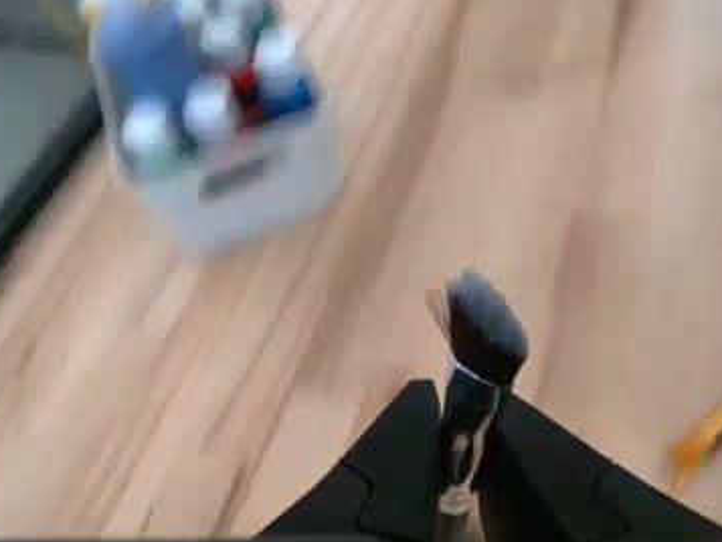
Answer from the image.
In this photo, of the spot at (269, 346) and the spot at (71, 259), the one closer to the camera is the spot at (269, 346).
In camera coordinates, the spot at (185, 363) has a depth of 0.408 m.
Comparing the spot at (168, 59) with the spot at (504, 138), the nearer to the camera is the spot at (168, 59).
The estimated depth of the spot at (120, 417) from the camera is 0.394 m.
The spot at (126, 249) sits 0.474 m from the camera.
